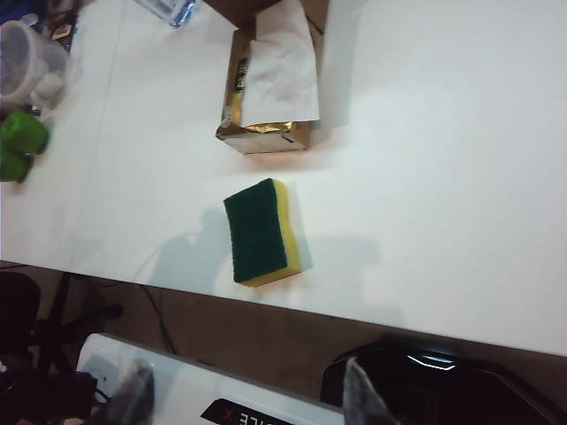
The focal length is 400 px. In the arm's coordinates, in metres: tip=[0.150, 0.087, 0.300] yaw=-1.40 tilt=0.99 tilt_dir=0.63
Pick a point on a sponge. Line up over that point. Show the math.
Sponge: at (266, 232)
Going straight down, the gripper lands at: (480, 350)
Error right in the image ≈ -0.192 m
Error up in the image ≈ 0.112 m
Image right, in the arm's axes = (cos(yaw), sin(yaw)) = (cos(-1.40), sin(-1.40)) = (0.170, -0.985)
Image up, in the arm's axes = (-sin(yaw), cos(yaw)) = (0.985, 0.170)
Move = error right · image right + error up · image up = -0.192 · (0.170, -0.985) + 0.112 · (0.985, 0.170) = (0.078, 0.208) m
Goal = tip + move = (0.150, 0.087) + (0.078, 0.208) = (0.228, 0.295) m
Length of the move = √(0.078² + 0.208²) = 0.222 m
Lined up before moving (within 0.02 m)? 0.222 ≥ 0.02, so no
